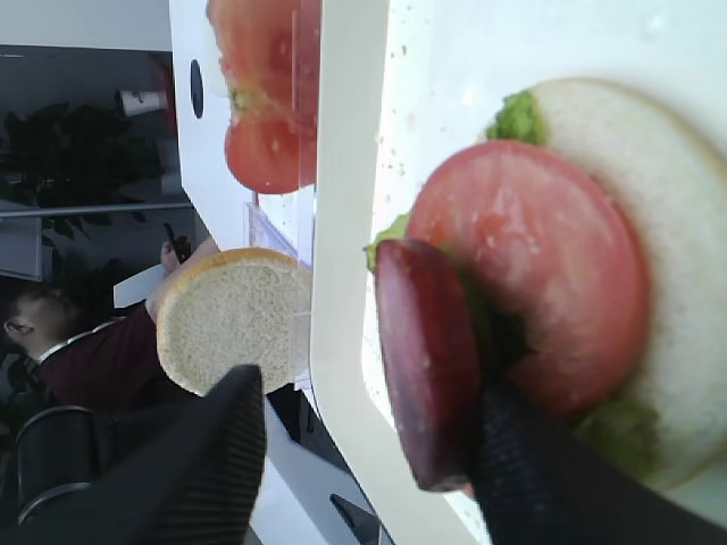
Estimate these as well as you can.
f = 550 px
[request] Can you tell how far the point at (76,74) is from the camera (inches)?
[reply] 109.3 in
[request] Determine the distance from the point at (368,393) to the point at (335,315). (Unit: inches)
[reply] 1.7 in
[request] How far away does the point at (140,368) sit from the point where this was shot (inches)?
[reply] 53.8 in
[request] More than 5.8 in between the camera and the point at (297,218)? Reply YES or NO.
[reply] YES
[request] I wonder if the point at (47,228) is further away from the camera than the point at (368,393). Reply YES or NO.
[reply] YES
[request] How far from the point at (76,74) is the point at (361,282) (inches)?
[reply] 119.7 in
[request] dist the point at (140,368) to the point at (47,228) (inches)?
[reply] 82.4 in
